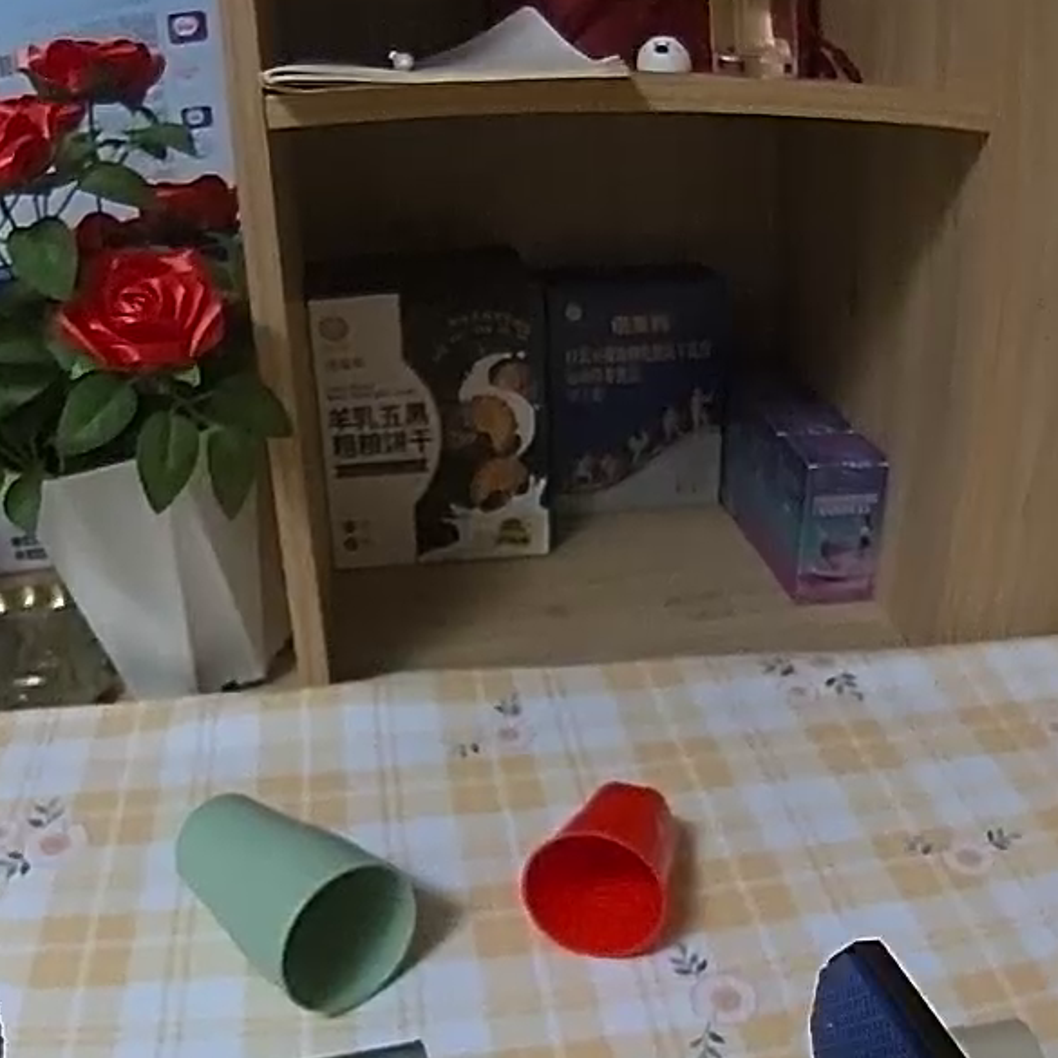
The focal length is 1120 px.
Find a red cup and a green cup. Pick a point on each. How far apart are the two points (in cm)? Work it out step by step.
Red cup: at (599, 881), depth ≈ 51.4 cm
Green cup: at (237, 849), depth ≈ 48.1 cm
Gap across the image ≈ 16.5 cm
Depth gap = 51.4 − 48.1 = 3.3 cm
Total distance = √(gap across the image² + depth gap²) = √(16.5² + 3.3²) = 16.8 cm
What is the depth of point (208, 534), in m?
0.656
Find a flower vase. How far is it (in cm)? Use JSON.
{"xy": [178, 595], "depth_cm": 67.2}
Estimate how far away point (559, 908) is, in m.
0.500
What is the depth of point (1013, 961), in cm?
45.2
